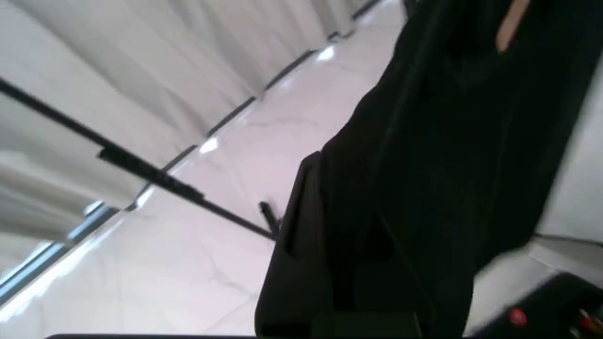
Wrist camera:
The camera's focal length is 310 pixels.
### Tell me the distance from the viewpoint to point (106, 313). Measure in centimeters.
140.6

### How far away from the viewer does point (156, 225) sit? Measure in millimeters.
1525

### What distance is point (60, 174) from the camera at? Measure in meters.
1.345

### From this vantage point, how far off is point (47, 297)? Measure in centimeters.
165.1

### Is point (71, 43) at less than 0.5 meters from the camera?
no

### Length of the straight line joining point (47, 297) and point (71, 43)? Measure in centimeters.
138.6

